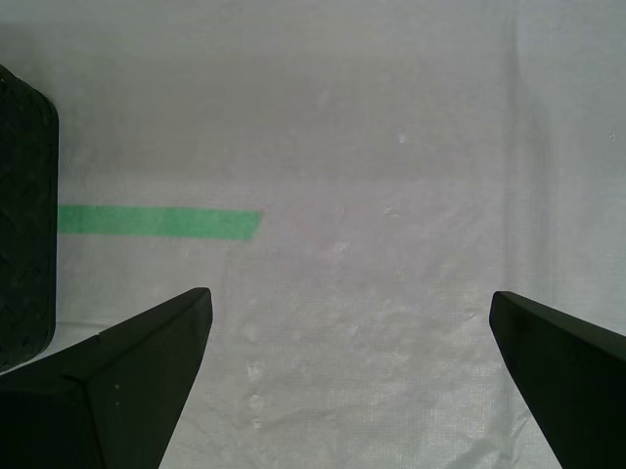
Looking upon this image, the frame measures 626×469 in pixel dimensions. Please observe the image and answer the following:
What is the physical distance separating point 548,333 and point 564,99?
225 millimetres

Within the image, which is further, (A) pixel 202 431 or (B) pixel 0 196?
(A) pixel 202 431

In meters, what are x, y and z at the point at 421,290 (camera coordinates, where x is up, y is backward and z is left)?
(-0.034, -0.239, -0.064)

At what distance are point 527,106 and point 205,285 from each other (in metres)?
0.237

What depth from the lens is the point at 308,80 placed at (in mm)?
242

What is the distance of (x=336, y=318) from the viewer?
0.237 metres

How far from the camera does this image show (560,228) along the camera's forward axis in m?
0.242

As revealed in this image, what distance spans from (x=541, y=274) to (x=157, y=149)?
0.257 meters

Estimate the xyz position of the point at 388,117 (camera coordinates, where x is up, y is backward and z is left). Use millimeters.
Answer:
(76, -243, -45)

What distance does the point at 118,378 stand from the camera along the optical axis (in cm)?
6.5

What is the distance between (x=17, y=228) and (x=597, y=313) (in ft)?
1.157

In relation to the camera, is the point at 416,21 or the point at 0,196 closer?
the point at 0,196

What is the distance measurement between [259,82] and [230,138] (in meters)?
0.041

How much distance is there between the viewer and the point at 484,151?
0.797 ft

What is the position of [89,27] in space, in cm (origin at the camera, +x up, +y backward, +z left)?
(13.5, -24.2, 14.8)

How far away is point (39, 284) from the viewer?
222mm

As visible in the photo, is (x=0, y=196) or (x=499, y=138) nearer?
(x=0, y=196)

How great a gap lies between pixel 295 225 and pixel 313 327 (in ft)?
0.214

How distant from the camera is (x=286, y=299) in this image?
23.7 cm

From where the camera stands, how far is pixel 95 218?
9.34 inches

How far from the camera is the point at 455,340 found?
238mm
